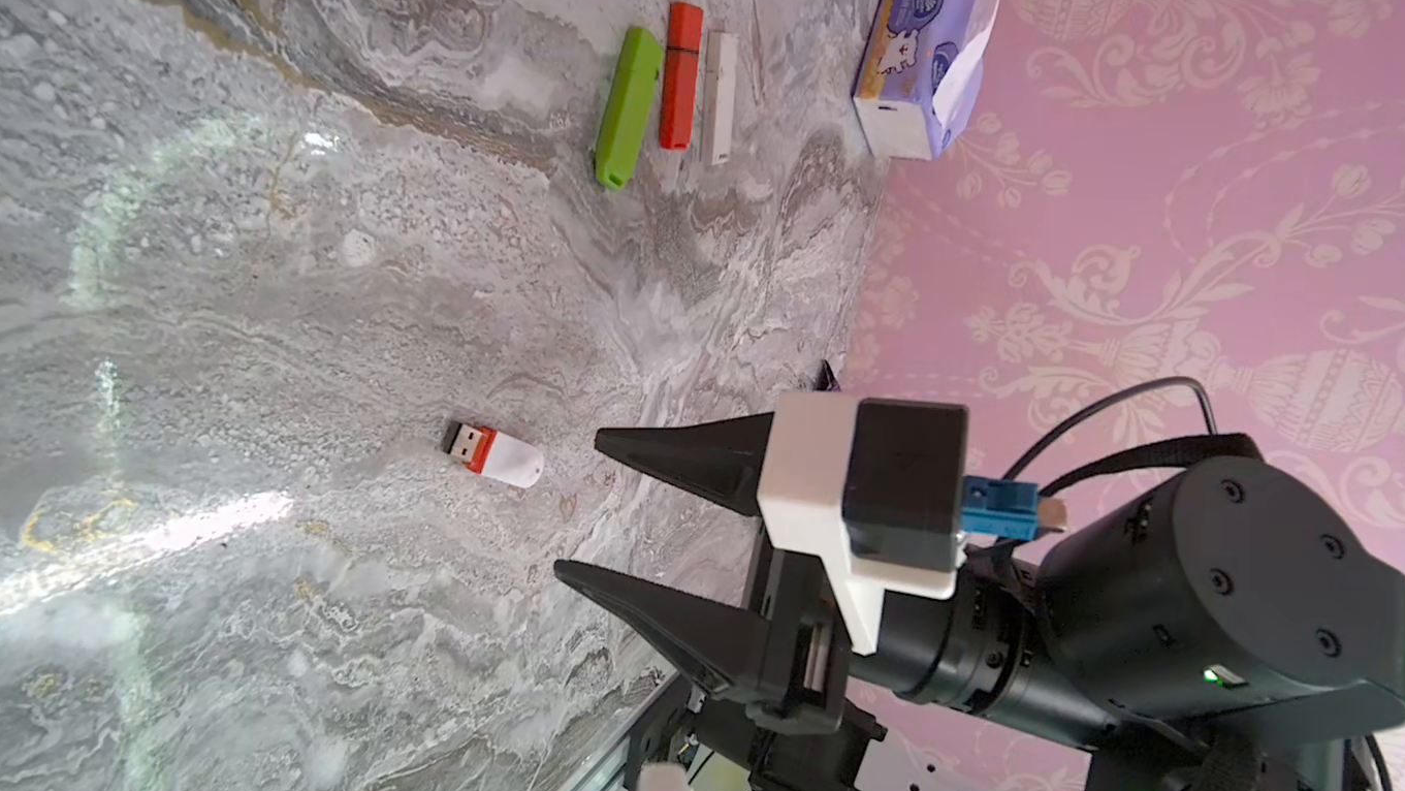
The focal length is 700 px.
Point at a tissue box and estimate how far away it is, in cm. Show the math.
Pixel: (918, 82)
Opposite edges: (876, 13), (985, 45)
Span in the image = sqrt((985 - 876)**2 + (45 - 13)**2) = 114 px
Actual span ~ 8.0 cm
Distance from the camera = focal length * actual span / span in the image = 700 * 8.0 / 114 = 49.1 cm
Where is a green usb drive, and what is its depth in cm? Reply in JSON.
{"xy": [636, 82], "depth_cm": 28.2}
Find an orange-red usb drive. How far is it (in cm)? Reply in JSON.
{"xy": [684, 22], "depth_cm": 30.0}
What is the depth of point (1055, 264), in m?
0.658
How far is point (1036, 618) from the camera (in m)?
0.223
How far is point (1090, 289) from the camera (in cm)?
64.9
